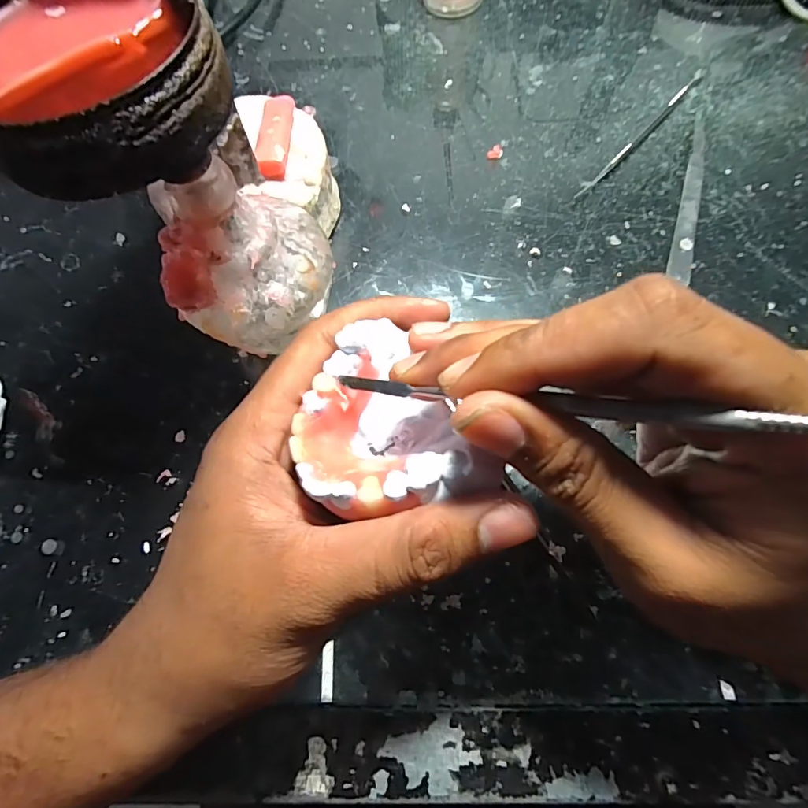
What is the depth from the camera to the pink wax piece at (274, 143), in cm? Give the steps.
Edges: (281, 95), (266, 180)
Physical span across the line of sight ≈ 4.5 cm
Span in pixels = √((281 - 266)² + (180 - 95)²) = 86 px
Focal length ≈ 440 px
Distance from the camera = focal length · physical span / span in pixels = 440 · 4.5 / 86 = 23.0 cm
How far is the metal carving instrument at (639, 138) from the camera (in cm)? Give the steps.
Edges: (575, 201), (702, 76)
Physical span across the line of sight ≈ 11.3 cm
Span in pixels = √((702 - 575)² + (201 - 76)²) = 178 px
Distance from the camera = focal length · physical span / span in pixels = 440 · 11.3 / 178 = 27.9 cm
